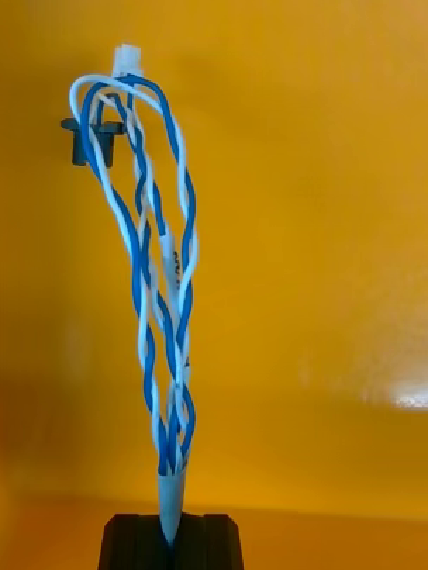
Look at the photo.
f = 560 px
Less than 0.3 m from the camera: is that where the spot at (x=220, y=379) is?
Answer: yes
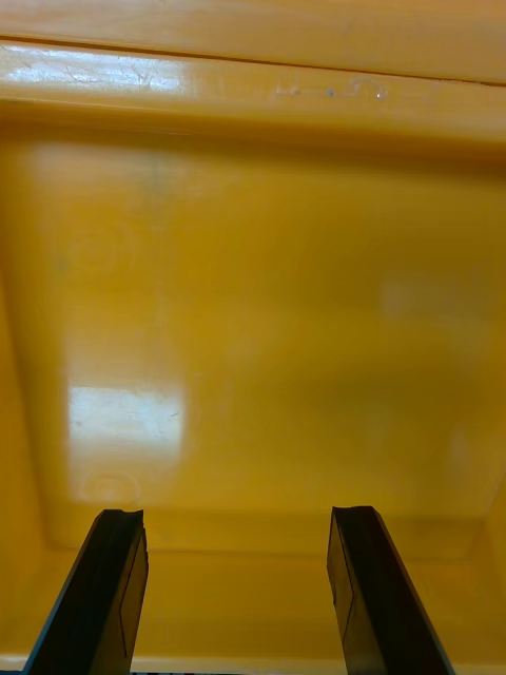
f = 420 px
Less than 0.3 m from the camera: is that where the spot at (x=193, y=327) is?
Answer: yes
